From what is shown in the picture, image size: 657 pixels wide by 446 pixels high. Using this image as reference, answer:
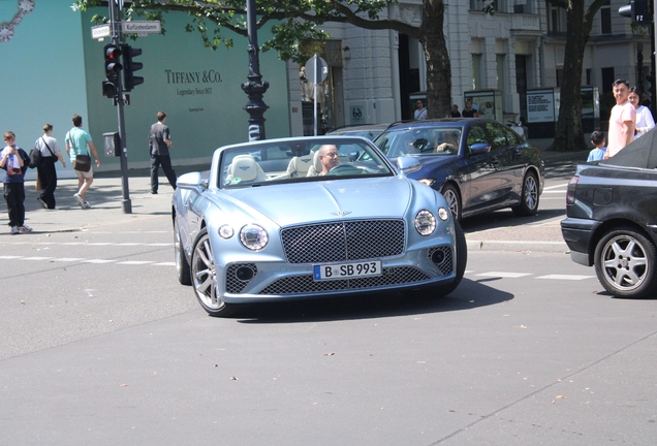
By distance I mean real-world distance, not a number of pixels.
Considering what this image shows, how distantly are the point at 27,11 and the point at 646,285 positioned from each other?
23915 mm

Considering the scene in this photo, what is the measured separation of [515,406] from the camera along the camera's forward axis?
17.7 ft

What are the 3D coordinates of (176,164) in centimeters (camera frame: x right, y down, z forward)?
(-483, -185, 3341)

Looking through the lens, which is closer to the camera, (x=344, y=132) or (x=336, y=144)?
(x=336, y=144)

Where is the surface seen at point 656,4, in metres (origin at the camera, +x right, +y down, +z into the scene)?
(3.79, -2.53, 12.18)

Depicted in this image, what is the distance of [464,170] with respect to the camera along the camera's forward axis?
47.3 ft

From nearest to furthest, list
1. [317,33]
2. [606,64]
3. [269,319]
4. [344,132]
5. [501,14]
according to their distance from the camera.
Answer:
[269,319] → [344,132] → [317,33] → [501,14] → [606,64]

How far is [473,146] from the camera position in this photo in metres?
14.6

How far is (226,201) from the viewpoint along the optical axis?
8.62 meters

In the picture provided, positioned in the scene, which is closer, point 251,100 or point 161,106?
point 251,100

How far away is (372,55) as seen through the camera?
4106 cm

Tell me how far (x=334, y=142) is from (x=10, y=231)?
10.3 metres

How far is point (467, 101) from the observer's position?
34.8 metres

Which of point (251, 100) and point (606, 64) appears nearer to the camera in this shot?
point (251, 100)

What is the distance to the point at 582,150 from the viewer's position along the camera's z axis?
3388 cm

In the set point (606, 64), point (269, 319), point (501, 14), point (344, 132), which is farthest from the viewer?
point (606, 64)

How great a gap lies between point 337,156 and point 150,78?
23.7 metres

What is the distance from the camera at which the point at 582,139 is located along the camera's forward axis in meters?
33.8

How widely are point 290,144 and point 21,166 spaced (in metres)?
9.64

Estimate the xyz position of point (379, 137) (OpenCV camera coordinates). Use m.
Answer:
(0.78, -1.29, 16.00)

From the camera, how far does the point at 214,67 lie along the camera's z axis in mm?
34656

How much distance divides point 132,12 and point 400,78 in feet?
62.1

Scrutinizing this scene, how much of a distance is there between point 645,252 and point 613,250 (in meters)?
0.31
